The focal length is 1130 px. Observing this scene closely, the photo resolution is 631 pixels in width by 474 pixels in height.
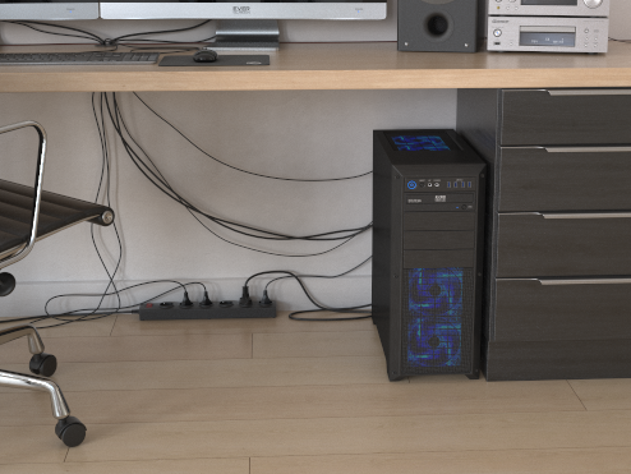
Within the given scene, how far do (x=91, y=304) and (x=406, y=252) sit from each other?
1020 millimetres

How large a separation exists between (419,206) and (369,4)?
0.57 meters

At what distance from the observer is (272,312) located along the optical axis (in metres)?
3.13

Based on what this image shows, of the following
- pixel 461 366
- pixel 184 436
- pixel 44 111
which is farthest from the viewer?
pixel 44 111

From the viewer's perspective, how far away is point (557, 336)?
2.63 meters

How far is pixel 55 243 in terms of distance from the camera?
123 inches

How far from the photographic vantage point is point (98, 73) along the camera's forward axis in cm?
242

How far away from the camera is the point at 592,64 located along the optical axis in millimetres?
2523

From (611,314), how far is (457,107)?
715mm

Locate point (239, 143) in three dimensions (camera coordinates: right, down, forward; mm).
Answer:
(-206, -254, 3073)

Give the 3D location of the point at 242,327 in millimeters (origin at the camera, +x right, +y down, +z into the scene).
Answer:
(-197, 244, 3062)

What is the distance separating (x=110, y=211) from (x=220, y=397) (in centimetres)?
52

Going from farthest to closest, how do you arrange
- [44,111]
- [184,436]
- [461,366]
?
[44,111] → [461,366] → [184,436]

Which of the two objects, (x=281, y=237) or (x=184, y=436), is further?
(x=281, y=237)

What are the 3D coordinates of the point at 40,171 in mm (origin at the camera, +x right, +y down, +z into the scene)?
(-541, -128, 2233)

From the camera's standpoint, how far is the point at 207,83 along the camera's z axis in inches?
95.7

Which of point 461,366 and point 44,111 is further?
point 44,111

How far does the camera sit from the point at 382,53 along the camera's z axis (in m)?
2.76

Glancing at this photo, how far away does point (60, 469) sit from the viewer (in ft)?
7.49

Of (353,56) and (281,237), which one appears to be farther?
(281,237)

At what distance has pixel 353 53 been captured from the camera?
2759 millimetres

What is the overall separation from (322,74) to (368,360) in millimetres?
774

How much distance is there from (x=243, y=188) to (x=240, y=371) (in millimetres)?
569
